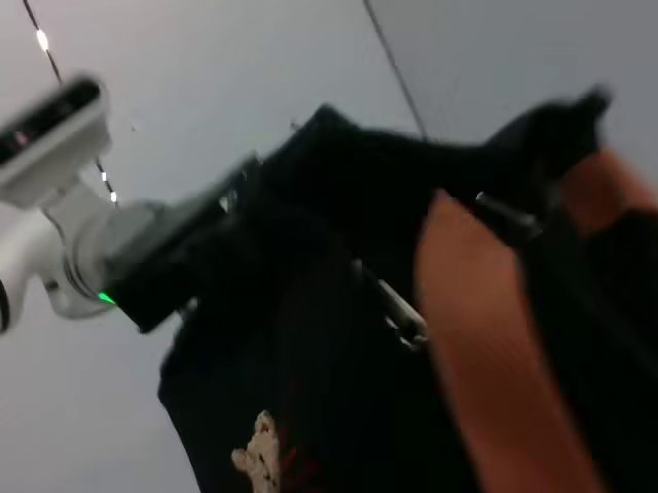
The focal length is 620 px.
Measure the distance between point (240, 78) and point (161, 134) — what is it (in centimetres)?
11.3

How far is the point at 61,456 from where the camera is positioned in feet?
2.011

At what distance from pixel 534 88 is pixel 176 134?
37.8 centimetres

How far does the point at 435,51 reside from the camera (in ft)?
2.297

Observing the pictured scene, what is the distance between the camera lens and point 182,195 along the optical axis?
68.6cm

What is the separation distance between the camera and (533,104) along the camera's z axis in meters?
0.606

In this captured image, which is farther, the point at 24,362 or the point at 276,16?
the point at 276,16

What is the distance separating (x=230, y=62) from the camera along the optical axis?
722 mm

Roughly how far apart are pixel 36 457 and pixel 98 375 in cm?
9.3

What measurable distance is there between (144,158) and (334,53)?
262 mm

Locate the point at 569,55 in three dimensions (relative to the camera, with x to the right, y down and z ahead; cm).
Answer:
(20.4, -16.9, 55.1)

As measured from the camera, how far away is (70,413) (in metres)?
0.620

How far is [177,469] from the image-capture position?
64.3 centimetres

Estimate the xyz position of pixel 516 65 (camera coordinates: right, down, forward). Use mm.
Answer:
(174, -177, 605)

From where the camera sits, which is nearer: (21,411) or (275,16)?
(21,411)

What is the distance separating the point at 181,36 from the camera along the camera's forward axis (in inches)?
27.80

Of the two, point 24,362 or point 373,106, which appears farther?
point 373,106

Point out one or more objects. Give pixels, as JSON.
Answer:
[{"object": "orange handle", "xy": [494, 339]}, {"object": "bag", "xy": [308, 389]}]
